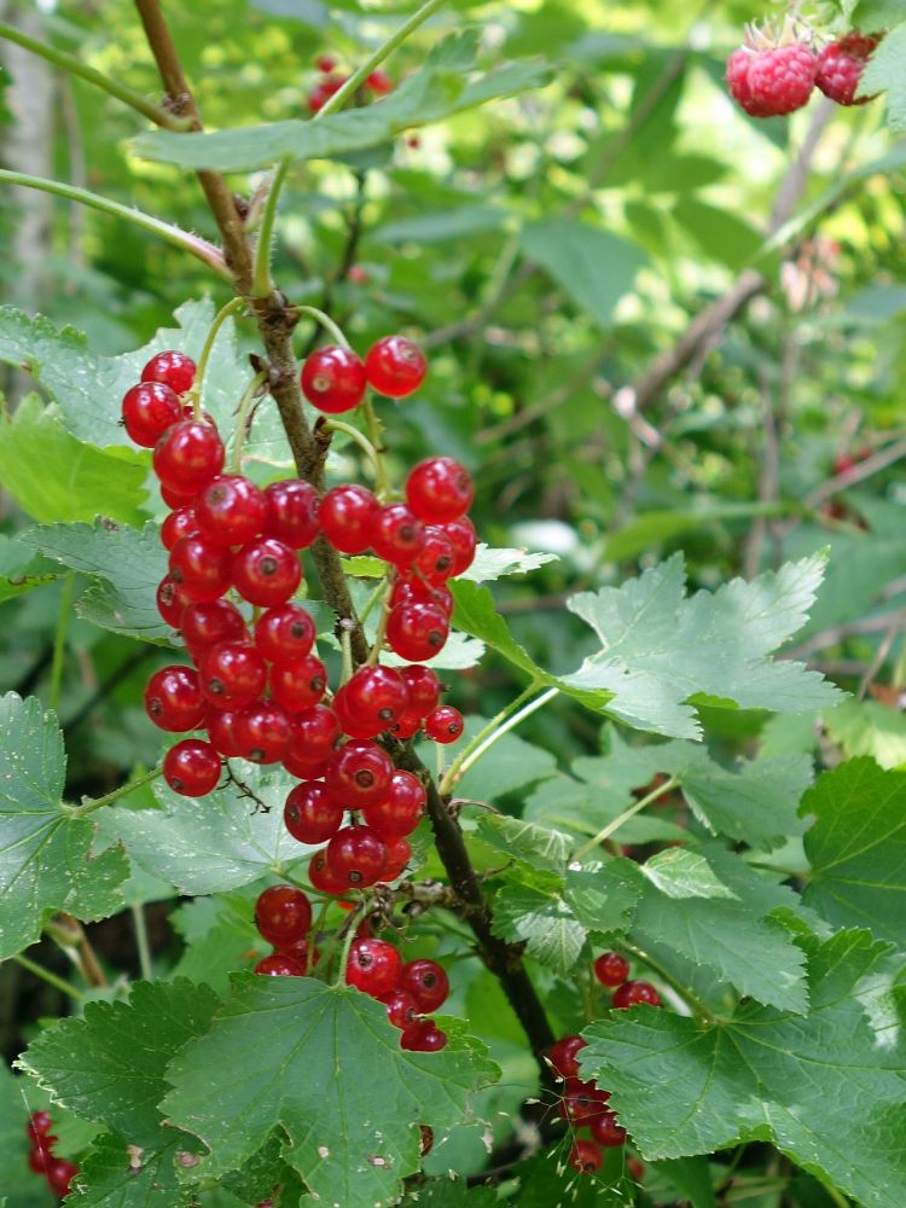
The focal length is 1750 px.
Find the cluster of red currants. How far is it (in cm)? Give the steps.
Pixel: (278, 636)
Edge pixels: (181, 355), (350, 887)
Apparent span = sqrt((350 - 181)^2 + (887 - 355)^2) = 558 px
Physical span: about 7.2 cm
Distance from the camera = focal length * physical span / apparent span = 1750 * 7.2 / 558 = 22.6 cm
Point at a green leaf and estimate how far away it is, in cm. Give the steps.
Pixel: (350, 126)
Edge pixels: (140, 155), (546, 68)
Apparent span = sqrt((546 - 140)^2 + (155 - 68)^2) = 415 px
Physical span: about 4.8 cm
Distance from the camera = focal length * physical span / apparent span = 1750 * 4.8 / 415 = 20.2 cm
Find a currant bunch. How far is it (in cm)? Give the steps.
Pixel: (586, 1092)
Edge pixels: (576, 1169), (617, 952)
Apparent span = sqrt((617 - 576)^2 + (1169 - 952)^2) = 221 px
Physical span: about 3.4 cm
Distance from the camera = focal length * physical span / apparent span = 1750 * 3.4 / 221 = 26.9 cm
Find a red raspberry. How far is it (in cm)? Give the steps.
Pixel: (772, 79)
Edge pixels: (729, 85), (817, 71)
Apparent span = sqrt((817 - 729)^2 + (85 - 71)^2) = 89 px
Physical span: about 1.5 cm
Distance from the camera = focal length * physical span / apparent span = 1750 * 1.5 / 89 = 29.5 cm
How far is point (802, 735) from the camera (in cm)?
40.1
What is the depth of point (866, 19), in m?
0.284
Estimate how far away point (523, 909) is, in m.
0.253
